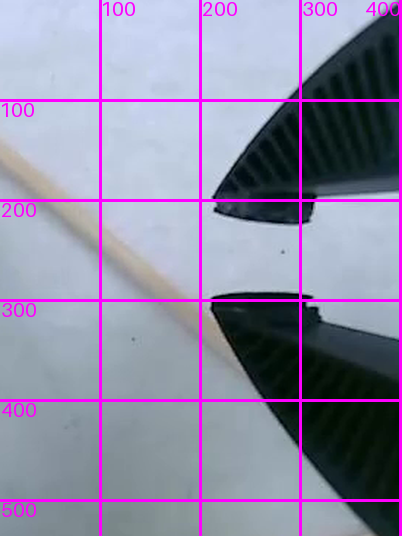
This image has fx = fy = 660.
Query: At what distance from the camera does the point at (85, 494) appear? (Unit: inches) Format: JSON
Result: {"estimate_in": 7}
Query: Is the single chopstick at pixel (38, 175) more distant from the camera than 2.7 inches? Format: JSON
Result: {"estimate": true}
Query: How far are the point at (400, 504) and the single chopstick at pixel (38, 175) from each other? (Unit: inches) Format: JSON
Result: {"estimate_in": 5}
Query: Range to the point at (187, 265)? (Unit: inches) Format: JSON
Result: {"estimate_in": 7}
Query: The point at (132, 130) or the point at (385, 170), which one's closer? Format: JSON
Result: {"estimate": "point at (385, 170)"}
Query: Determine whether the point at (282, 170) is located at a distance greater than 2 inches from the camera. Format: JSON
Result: {"estimate": true}
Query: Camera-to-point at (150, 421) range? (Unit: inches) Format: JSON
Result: {"estimate_in": 7}
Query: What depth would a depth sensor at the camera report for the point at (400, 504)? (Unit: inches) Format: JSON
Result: {"estimate_in": 3}
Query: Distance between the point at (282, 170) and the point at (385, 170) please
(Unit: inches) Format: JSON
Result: {"estimate_in": 1}
